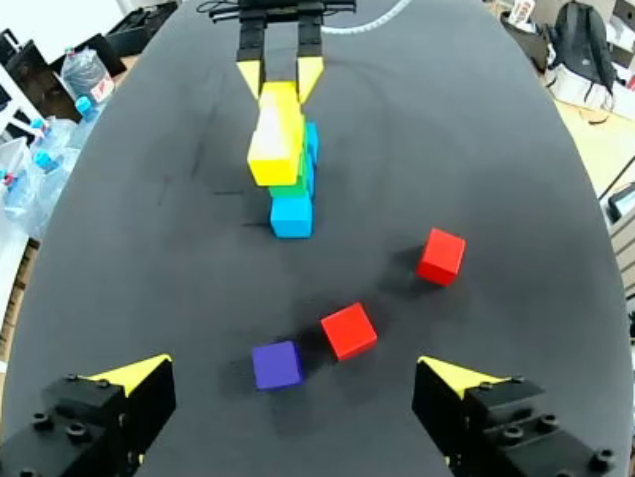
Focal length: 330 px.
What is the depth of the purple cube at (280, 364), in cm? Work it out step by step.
Physical size ≈ 3.3 cm
Edges: (253, 370), (300, 360)
Apparent size = √((300 − 253)² + (370 − 360)²) = 48 px
Depth = focal length × physical size ÷ apparent size = 330 × 3.3 ÷ 48 = 22.7 cm
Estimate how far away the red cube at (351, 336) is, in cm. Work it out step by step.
Physical size ≈ 3.3 cm
Edges: (339, 310), (359, 352)
Apparent size = √((359 − 339)² + (352 − 310)²) = 47 px
Depth = focal length × physical size ÷ apparent size = 330 × 3.3 ÷ 47 = 23.2 cm
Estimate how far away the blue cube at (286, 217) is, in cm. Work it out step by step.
Physical size ≈ 3.2 cm
Edges: (271, 217), (311, 217)
Apparent size = 311 − 271 = 40 px
Depth = focal length × physical size ÷ apparent size = 330 × 3.2 ÷ 40 = 26.4 cm
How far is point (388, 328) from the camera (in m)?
0.25
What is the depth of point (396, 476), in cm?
19.3
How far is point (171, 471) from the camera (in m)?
0.21
